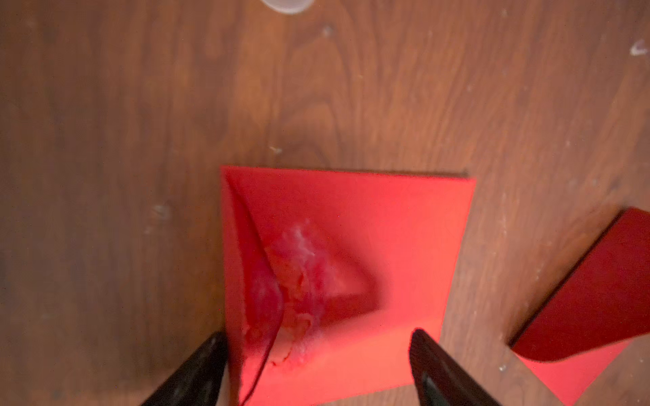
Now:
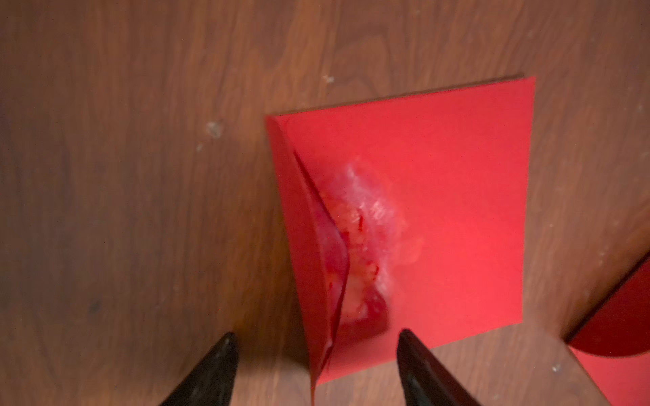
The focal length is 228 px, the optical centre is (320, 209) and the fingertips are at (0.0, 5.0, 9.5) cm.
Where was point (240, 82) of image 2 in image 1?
[184, 163]
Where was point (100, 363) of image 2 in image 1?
out of view
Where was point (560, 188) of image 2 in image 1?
[501, 221]
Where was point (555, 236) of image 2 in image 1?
[498, 262]
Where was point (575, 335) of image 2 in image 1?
[517, 341]
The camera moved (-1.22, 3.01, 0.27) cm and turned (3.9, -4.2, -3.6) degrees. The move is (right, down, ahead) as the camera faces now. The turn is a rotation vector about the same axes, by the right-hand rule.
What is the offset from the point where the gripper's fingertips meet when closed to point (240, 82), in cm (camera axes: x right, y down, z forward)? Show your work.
Match in image 1: (184, 163)
Lens distortion: small
With the camera's turn undone = (184, 163) rotated by (-3.9, 4.2, 3.6) degrees = (210, 173)
Disparity in y = 173 − 82 = 91 px
Pixels from centre = 173 − 209 = -36 px
Depth = (focal length × move down − pixels from centre × move ahead) ÷ disparity = (228 × 3.01 − (-36) × 0.27) ÷ 91 = (686.28 − (-9.72)) ÷ 91 = 696 ÷ 91 = 7.6 cm
Right of the camera ≈ -2.7 cm
Down from the camera ≈ -4.0 cm
From the fingertips = (right, down, depth) − fingertips = (-2.7, -4.0, 7.6) − (0.0, 5.0, 9.5) = (-2.7, -9.0, -1.9) cm
If I closed now, would that point be between the fingertips? no
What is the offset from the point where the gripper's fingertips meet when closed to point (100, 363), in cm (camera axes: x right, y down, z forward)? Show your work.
Match in image 1: out of view, so can't triangulate
Depth by eye ≈ 9.0 cm
Right of the camera ≈ -8.8 cm
Down from the camera ≈ 5.8 cm
From the fingertips = (right, down, depth) − fingertips = (-8.8, 5.8, 9.0) − (0.0, 5.0, 9.5) = (-8.8, 0.8, -0.5) cm
If I closed now, would that point be between the fingertips? no
